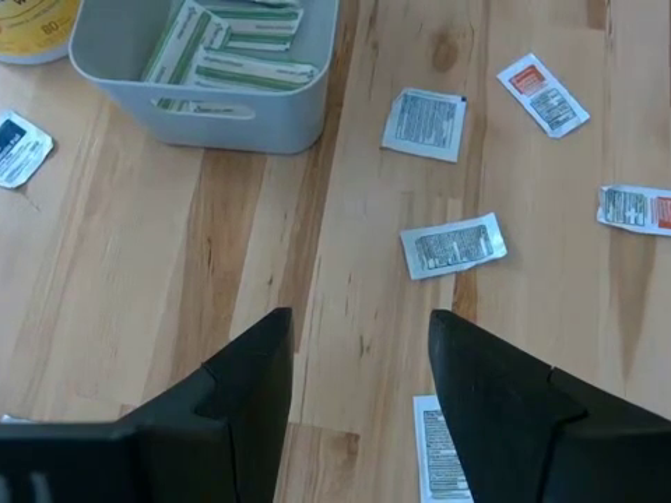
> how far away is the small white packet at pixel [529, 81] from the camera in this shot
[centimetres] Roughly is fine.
31 centimetres
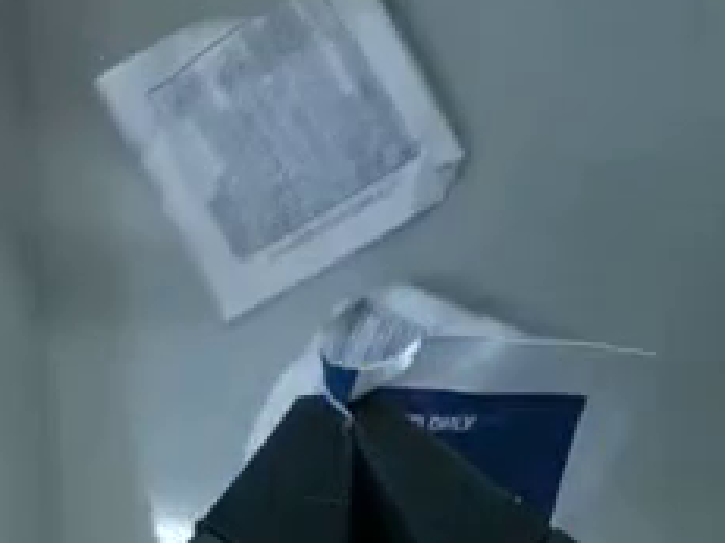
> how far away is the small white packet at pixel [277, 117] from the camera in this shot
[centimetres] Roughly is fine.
18 centimetres
